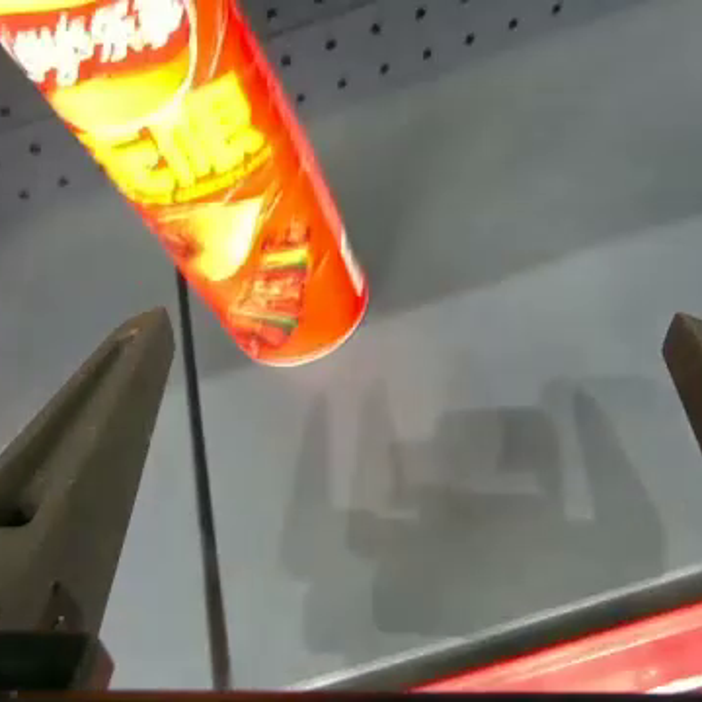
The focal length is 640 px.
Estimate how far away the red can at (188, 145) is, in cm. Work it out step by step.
Real size ~ 6.0 cm
Edges: (126, 195), (275, 76)
Size in pixels = sqrt((275 - 126)**2 + (195 - 76)**2) = 191 px
Depth = focal length * real size / size in pixels = 640 * 6.0 / 191 = 20.1 cm
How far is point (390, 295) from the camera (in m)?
0.294
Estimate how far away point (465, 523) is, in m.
0.233
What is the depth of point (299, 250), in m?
0.233
